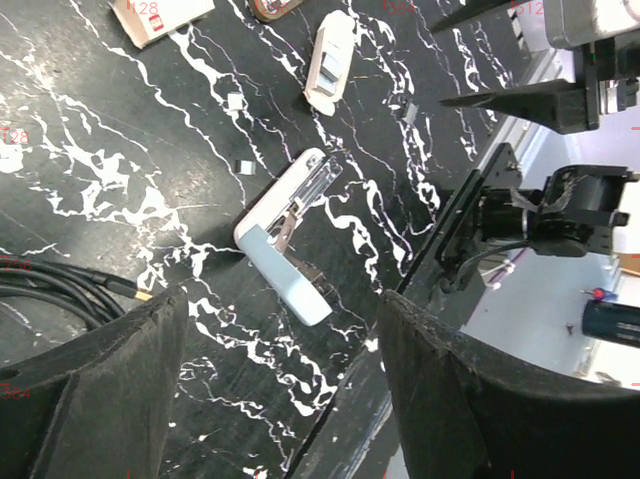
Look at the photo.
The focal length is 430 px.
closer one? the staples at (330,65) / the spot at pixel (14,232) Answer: spot at pixel (14,232)
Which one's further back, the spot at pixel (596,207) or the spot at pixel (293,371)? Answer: spot at pixel (596,207)
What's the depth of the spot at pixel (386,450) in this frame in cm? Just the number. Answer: 45.8
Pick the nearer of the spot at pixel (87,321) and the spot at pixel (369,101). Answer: spot at pixel (87,321)
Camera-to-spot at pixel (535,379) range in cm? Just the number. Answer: 7.3
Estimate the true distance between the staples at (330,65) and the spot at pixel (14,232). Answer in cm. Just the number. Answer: 25.6
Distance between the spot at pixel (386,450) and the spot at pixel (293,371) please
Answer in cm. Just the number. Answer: 17.1
